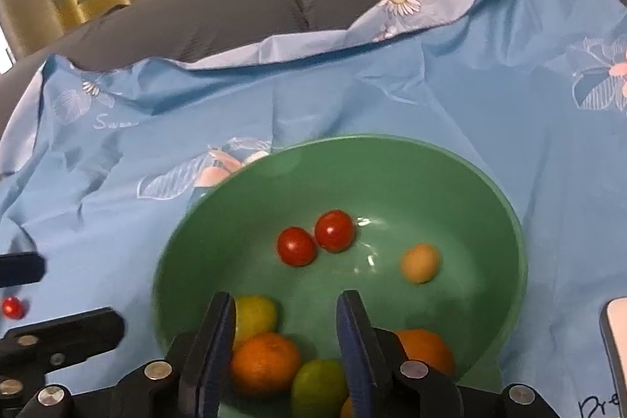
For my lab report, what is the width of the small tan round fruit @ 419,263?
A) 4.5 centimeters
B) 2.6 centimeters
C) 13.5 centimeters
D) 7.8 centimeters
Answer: B)
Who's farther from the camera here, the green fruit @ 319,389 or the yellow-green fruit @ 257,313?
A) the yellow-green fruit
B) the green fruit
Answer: A)
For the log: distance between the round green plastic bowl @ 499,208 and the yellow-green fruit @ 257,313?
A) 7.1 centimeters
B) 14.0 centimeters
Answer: B)
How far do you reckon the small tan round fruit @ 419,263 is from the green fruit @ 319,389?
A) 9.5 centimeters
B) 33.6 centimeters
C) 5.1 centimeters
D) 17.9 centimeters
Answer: A)
